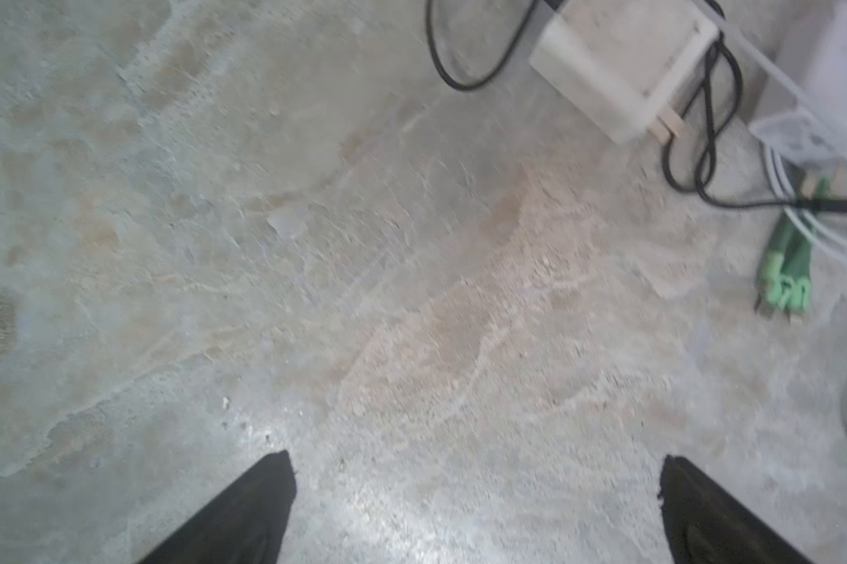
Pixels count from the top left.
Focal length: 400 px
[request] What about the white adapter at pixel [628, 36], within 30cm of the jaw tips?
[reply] yes
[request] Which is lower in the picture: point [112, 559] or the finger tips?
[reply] point [112, 559]
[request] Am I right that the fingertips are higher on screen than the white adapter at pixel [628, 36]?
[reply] no
